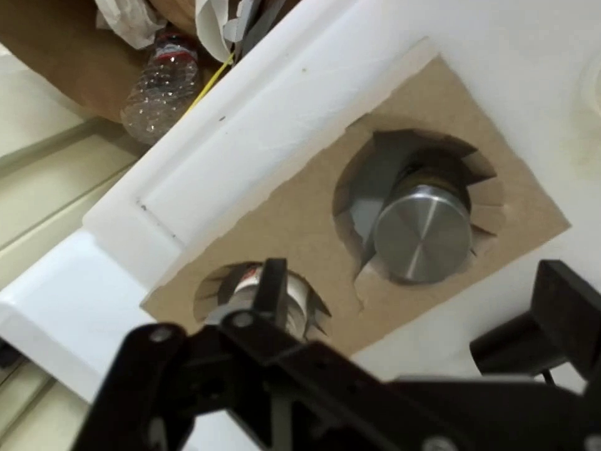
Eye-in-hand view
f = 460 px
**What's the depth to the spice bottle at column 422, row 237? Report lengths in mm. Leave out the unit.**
202

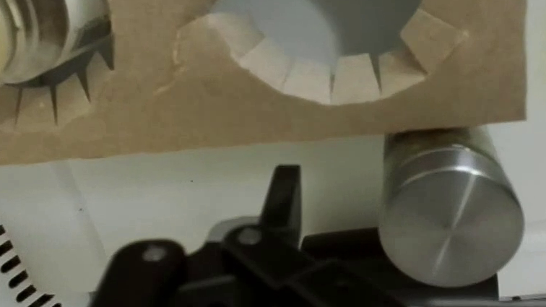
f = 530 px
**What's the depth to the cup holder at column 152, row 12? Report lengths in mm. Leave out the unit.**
165

